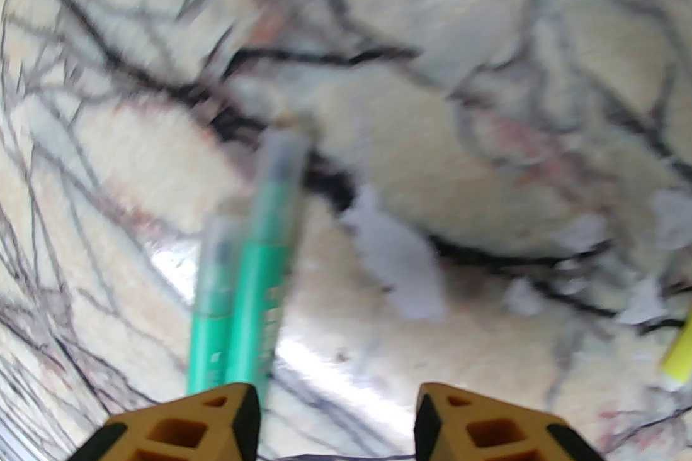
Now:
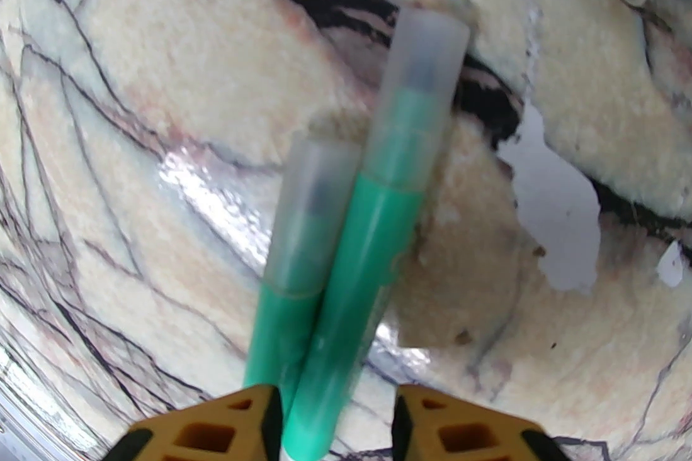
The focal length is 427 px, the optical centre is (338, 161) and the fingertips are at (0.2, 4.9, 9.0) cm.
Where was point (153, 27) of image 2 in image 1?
[121, 141]
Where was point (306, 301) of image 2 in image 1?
[221, 323]
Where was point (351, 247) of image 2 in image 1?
[243, 285]
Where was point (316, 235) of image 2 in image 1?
[222, 277]
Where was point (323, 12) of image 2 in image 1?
[222, 131]
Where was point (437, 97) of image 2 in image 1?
[287, 184]
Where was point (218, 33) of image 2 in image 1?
[160, 146]
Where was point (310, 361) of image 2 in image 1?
[228, 372]
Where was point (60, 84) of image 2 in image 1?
[60, 176]
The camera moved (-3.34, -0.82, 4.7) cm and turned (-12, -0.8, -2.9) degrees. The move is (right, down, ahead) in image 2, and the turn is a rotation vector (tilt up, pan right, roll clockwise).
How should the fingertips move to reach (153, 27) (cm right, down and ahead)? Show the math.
Match in image 1: (121, 141)
Lens distortion: too large to triangulate
Depth by eye ≈ 9.8 cm
Right of the camera ≈ -4.8 cm
Down from the camera ≈ -3.5 cm
Offset = (right, down, depth) - fingertips = (-4.8, -3.5, 9.8) - (0.2, 4.9, 9.0) = (-5.0, -8.4, 0.8) cm
Would closing now pinch that exact spot? no
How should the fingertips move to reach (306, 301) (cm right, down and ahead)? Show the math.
Match in image 1: (221, 323)
Lens distortion: too large to triangulate
Depth by eye ≈ 9.3 cm
Right of the camera = (x - centre x) × depth / focal length = (306 - 338) × 9.3 / 427 = -0.7 cm
Down from the camera = (y - centre y) × depth / focal length = (301 - 161) × 9.3 / 427 = 3.0 cm
Offset = (right, down, depth) - fingertips = (-0.7, 3.0, 9.3) - (0.2, 4.9, 9.0) = (-0.9, -1.9, 0.3) cm
Would closing now pinch that exact spot? maybe
